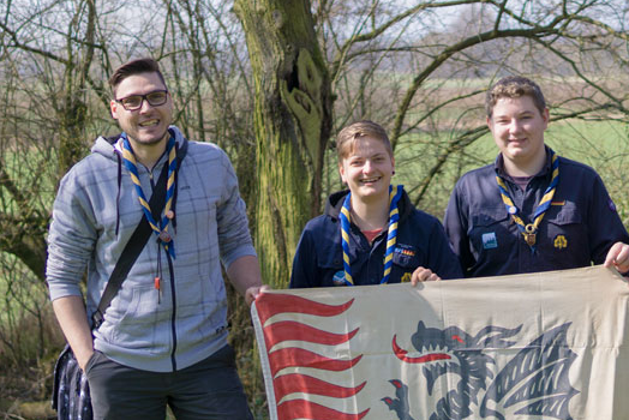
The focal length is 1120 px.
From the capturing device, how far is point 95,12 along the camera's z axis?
8890 millimetres

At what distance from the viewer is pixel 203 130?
8912 millimetres

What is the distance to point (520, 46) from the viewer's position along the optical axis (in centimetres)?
881

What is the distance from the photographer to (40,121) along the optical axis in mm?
8849

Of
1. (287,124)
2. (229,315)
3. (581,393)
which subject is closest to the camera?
(581,393)

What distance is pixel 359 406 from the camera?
3.87 meters

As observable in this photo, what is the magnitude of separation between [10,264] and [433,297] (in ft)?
19.9

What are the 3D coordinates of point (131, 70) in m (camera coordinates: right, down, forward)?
(-0.61, -0.47, 3.79)

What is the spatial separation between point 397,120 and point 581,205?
5.13 meters

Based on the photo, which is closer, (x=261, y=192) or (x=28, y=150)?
(x=261, y=192)

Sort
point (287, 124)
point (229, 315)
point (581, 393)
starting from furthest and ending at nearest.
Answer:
1. point (229, 315)
2. point (287, 124)
3. point (581, 393)

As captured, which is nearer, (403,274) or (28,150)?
(403,274)

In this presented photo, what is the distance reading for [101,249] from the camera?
3.76 meters

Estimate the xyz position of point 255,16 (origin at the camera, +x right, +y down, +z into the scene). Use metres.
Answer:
(-0.34, -1.11, 6.43)

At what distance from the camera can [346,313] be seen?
3896 mm

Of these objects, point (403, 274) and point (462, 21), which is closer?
point (403, 274)

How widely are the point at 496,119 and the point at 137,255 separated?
1297 mm

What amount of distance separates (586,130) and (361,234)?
4799mm

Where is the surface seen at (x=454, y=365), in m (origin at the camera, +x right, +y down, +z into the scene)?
(0.48, 0.54, 3.85)

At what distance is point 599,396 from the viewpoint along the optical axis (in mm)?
3735

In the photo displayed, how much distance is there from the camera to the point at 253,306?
12.9 ft

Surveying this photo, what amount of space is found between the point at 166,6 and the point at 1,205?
6.58 ft

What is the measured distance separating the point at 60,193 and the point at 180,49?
5.43 m
